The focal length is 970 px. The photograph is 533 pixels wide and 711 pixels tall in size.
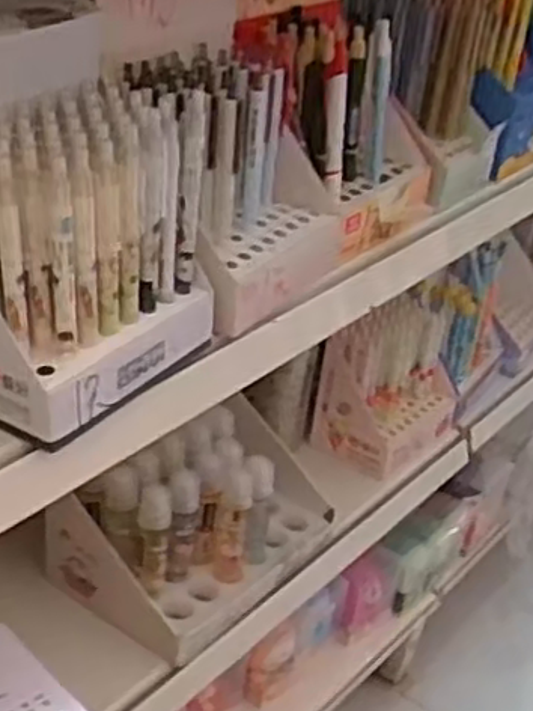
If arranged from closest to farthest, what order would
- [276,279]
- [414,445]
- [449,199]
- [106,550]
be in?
[276,279]
[106,550]
[449,199]
[414,445]

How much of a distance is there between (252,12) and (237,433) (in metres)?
0.326

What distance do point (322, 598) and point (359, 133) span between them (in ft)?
1.628

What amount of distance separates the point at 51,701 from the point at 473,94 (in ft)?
2.023

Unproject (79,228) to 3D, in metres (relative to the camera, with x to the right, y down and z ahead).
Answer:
(-0.091, -0.060, 0.481)

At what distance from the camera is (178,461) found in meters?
0.774

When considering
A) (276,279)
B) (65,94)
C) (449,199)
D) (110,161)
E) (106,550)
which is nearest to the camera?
(110,161)

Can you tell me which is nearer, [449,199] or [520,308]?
[449,199]

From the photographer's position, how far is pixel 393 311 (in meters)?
1.003

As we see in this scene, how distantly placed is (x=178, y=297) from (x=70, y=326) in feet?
0.313

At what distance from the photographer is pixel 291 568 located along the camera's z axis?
811 mm

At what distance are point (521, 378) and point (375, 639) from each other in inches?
14.49

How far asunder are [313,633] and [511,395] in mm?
385

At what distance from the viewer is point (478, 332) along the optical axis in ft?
3.633

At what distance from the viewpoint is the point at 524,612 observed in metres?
1.314

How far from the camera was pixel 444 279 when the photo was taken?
111.4 centimetres

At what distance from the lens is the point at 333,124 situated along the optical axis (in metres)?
0.701

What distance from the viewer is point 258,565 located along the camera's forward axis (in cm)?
79.5

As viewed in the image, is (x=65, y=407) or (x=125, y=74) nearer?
(x=65, y=407)

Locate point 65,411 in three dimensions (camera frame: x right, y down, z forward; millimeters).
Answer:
(-103, 29, 494)

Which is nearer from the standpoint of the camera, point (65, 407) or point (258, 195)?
point (65, 407)

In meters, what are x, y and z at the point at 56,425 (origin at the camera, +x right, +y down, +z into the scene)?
(-0.107, 0.036, 0.490)

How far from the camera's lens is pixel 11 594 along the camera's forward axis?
1.004m
